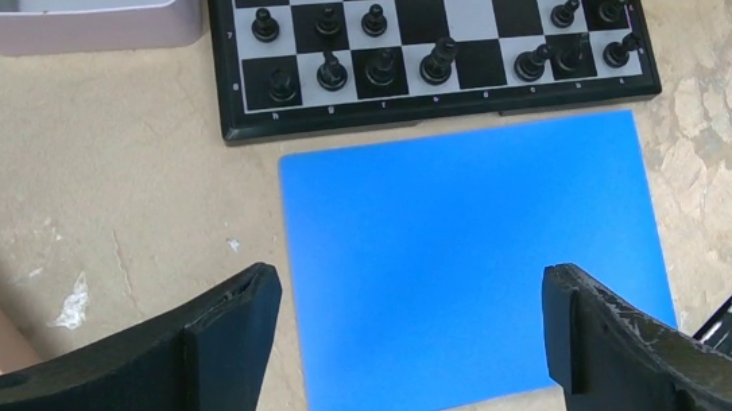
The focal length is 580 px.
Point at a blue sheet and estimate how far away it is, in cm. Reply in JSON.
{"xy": [433, 221], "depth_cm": 34.8}
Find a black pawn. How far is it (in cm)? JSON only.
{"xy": [266, 28], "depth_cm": 33.3}
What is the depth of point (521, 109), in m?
0.37
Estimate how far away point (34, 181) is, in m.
0.31
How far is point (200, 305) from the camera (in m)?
0.11
